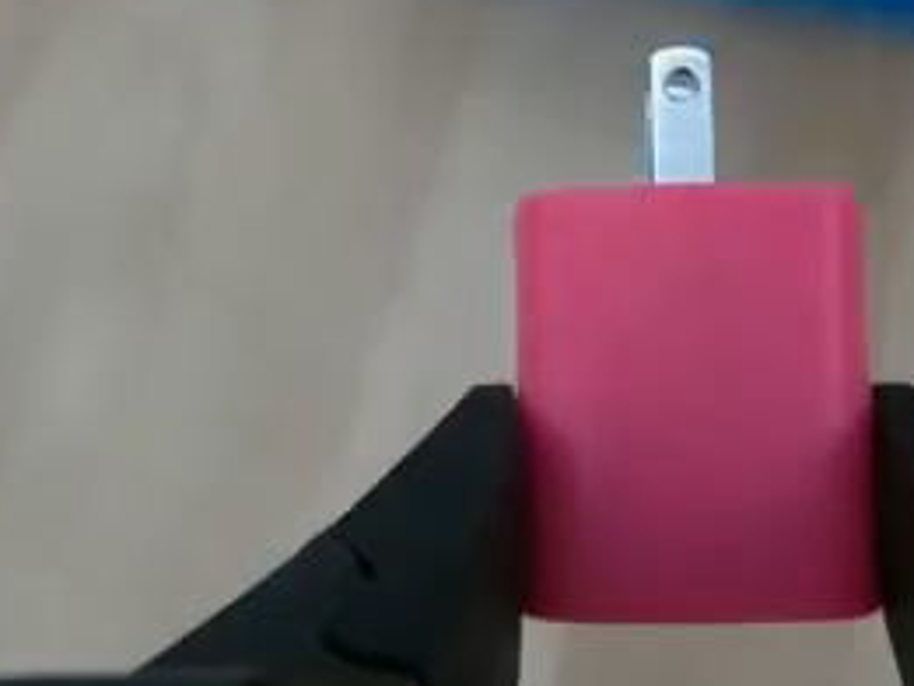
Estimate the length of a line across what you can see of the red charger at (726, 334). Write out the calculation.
Physical size ≈ 3.0 cm
Edge pixels: (521, 342), (864, 330)
Size in pixels = √((864 − 521)² + (342 − 330)²) = 343 px
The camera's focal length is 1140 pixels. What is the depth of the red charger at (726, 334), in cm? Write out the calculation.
Depth = focal length × physical size / size in pixels = 1140 × 3.0 / 343 = 10.0 cm
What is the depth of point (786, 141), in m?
0.240
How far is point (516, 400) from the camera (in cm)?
10.2
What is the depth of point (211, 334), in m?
0.216
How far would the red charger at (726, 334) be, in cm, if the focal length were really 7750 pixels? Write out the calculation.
Depth = focal length × physical size / size in pixels = 7750 × 3.0 / 343 = 67.8 cm
